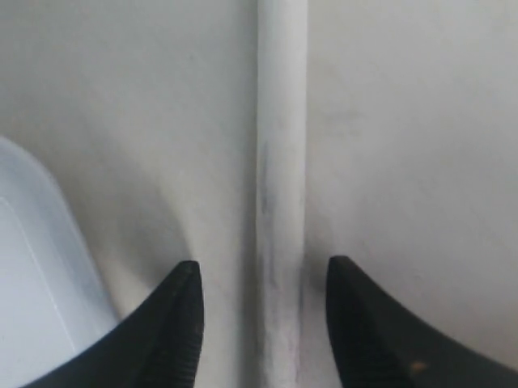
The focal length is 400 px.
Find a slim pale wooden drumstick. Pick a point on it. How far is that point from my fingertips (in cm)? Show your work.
Where the fingertips would meet: pixel (263, 290), depth ≈ 12.0 cm
Slim pale wooden drumstick: pixel (283, 18), depth ≈ 12.4 cm
Ahead = object depth - fingertip depth = 12.4 - 12.0 = 0.4 cm
Right of the fingertips ≈ 0.6 cm
Down from the fingertips ≈ -8.3 cm
Straight-line distance = √(ahead² + right² + down²) = √(0.4² + 0.6² + (-8.3)²) = 8.3 cm
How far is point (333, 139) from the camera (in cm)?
13.0
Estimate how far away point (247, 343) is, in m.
0.13
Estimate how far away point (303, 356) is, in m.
0.13
